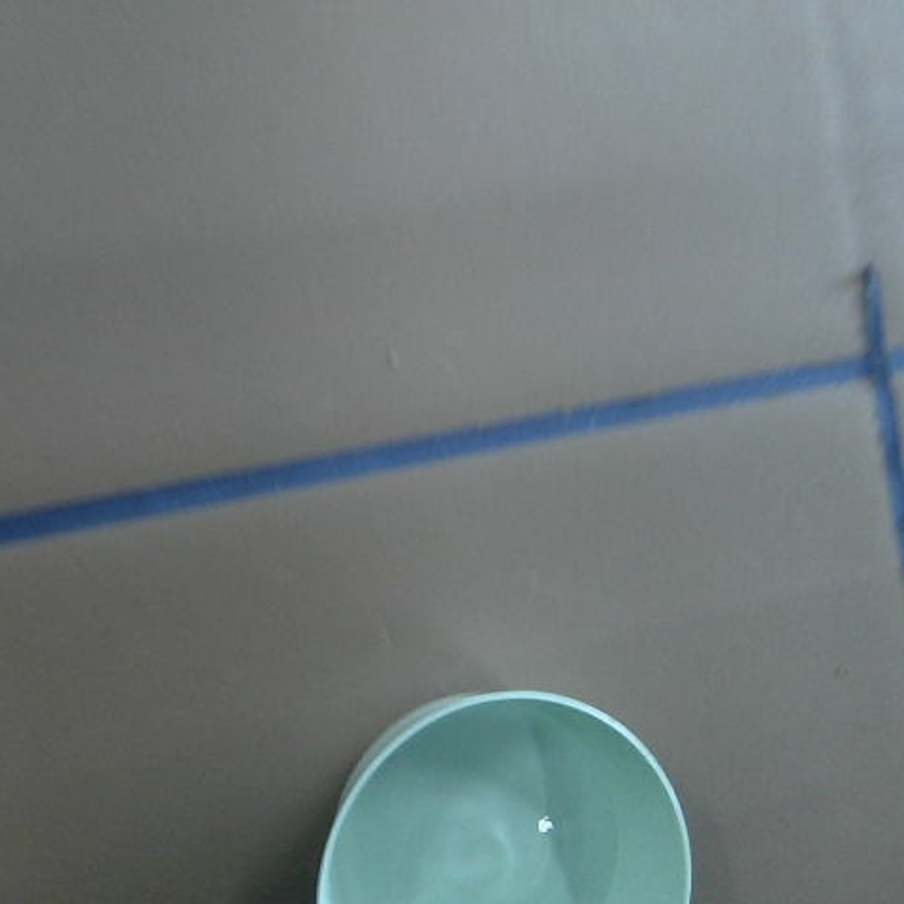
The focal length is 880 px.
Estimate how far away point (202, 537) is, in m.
0.30
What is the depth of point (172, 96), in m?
0.30
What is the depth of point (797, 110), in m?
0.35
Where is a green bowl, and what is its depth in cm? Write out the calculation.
Position in the image: (518, 795)
Edge pixels: (343, 797), (675, 797)
Size in the image = 675 − 343 = 332 px
True size ≈ 11.8 cm
Depth = focal length × true size / size in the image = 880 × 11.8 / 332 = 31.3 cm
